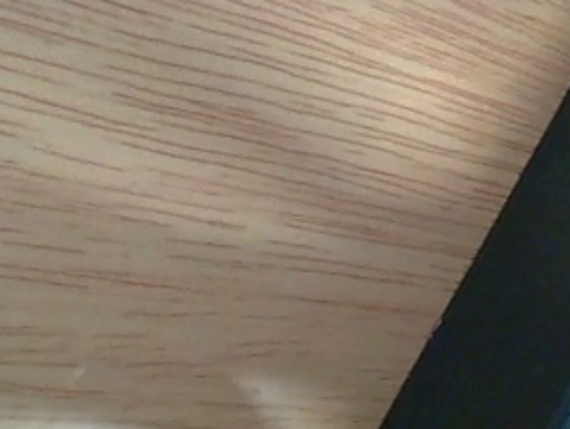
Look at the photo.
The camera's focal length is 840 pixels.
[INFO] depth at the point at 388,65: 3.8 in.
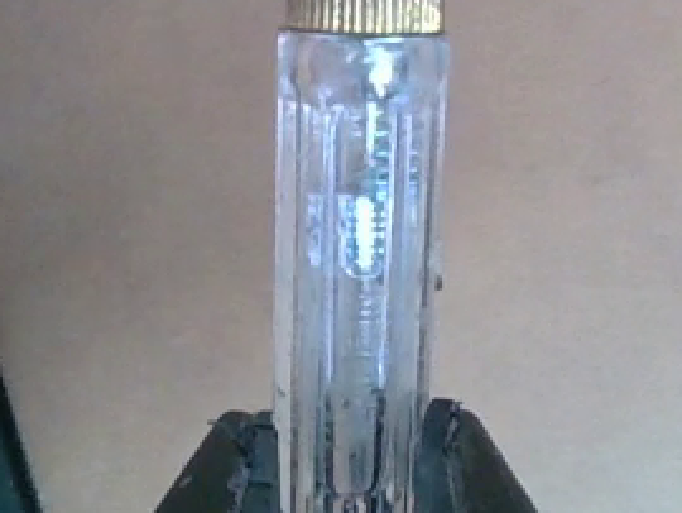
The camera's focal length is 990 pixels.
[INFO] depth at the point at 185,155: 7.2 in.
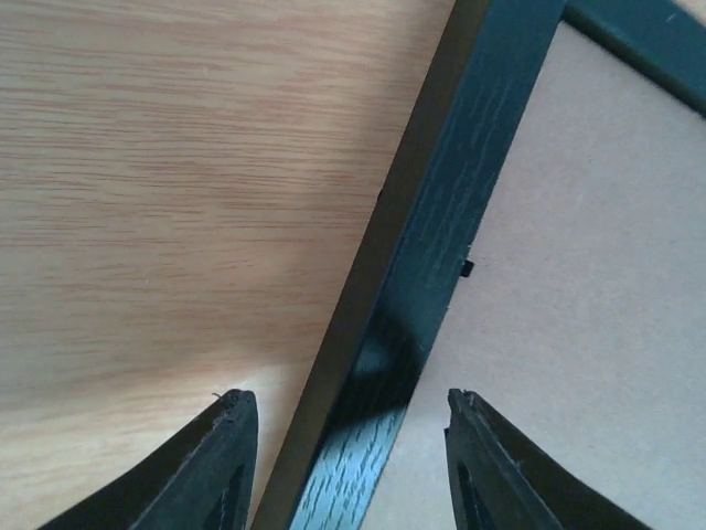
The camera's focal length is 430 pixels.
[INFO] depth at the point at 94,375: 4.2 in.
